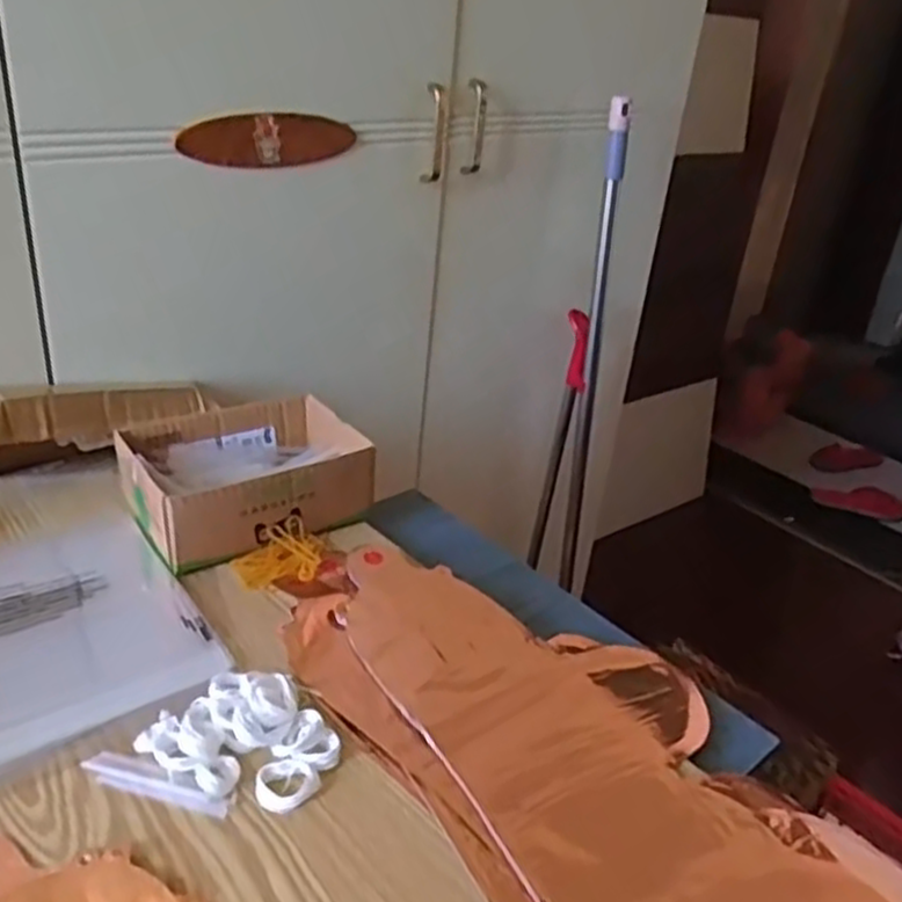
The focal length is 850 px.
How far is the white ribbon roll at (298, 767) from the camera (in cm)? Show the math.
Opposite edges: (328, 725), (263, 808)
Real span ≈ 6.2 cm
Span in the image = sqrt((328 - 263)^2 + (808 - 725)^2) = 105 px
Distance = focal length * real span / span in the image = 850 * 6.2 / 105 = 50.2 cm
